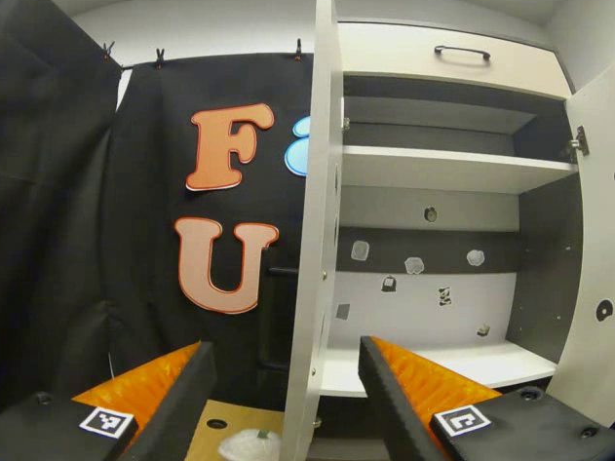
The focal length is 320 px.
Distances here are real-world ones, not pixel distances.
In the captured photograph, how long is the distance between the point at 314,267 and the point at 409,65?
0.466 m

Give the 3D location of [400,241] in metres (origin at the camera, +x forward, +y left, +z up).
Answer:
(0.702, -0.215, -0.031)

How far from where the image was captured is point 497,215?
27.03 inches

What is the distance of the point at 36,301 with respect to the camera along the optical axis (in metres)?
0.538

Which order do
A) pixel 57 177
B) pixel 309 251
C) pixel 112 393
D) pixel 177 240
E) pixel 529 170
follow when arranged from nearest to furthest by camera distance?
pixel 112 393, pixel 309 251, pixel 529 170, pixel 57 177, pixel 177 240

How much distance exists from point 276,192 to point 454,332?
0.650 meters

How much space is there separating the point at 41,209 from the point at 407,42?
3.148ft

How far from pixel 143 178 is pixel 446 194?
89.6 cm

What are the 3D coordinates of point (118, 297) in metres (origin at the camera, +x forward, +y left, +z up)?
(0.828, 0.583, -0.256)

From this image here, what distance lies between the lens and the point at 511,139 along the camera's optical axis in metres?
0.667

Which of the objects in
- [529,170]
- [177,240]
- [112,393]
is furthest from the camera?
[177,240]

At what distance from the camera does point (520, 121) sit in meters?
0.566

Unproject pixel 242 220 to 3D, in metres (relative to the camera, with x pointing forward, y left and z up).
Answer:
(0.874, 0.186, 0.030)

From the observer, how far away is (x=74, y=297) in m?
0.685

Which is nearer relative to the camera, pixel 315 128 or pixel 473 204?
pixel 315 128

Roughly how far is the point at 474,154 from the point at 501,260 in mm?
391

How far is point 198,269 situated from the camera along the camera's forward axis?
2.892ft

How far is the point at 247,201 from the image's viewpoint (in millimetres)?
874

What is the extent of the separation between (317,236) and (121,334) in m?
0.924

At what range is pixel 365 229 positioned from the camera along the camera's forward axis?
70.9cm

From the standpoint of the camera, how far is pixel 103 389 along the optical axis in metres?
0.085

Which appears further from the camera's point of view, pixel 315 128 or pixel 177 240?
pixel 177 240

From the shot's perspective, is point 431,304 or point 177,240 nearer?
point 431,304
